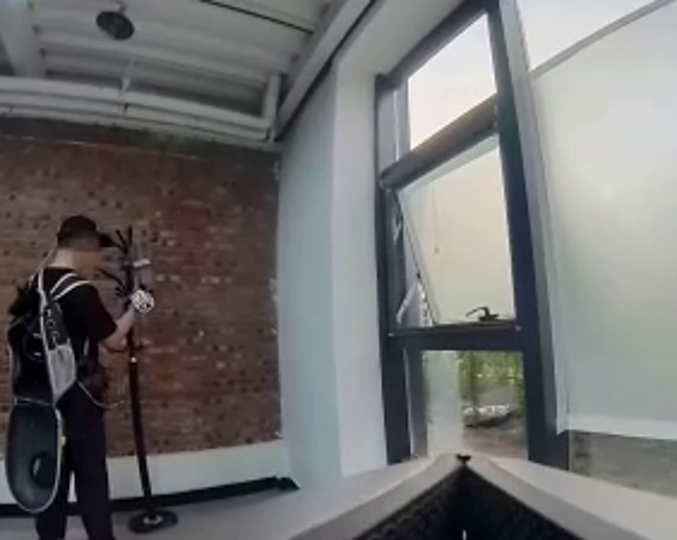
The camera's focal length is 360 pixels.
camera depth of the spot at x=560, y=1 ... 101.1 centimeters
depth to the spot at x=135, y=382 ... 210.7 centimeters
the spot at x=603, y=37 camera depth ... 84.5 centimeters
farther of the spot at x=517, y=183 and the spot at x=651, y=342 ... the spot at x=517, y=183
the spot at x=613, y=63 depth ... 81.9 centimeters
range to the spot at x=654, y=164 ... 71.2 centimeters
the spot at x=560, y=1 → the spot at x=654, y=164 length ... 80.9 centimeters
